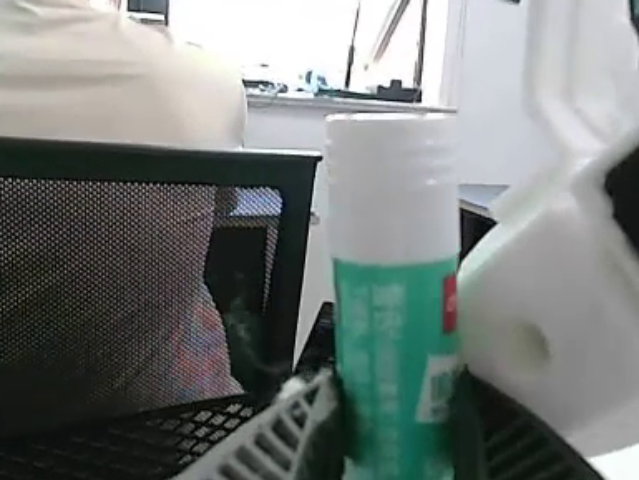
Of the surface at [58, 32] and the glue stick at [395, 394], the lower depth value goes to the glue stick at [395, 394].
Of the surface at [163, 434] and the surface at [362, 132], the lower depth value goes to the surface at [362, 132].
Of the surface at [231, 161] and the surface at [427, 142], the lower depth value goes to the surface at [427, 142].
The vector from the surface at [231, 161] to the glue stick at [395, 394] has a length of 54.2 centimeters.
The distance from the surface at [427, 142] to the surface at [131, 128] is 67.2 centimeters.
The camera sees the surface at [131, 128] at a depth of 74.5 centimeters.
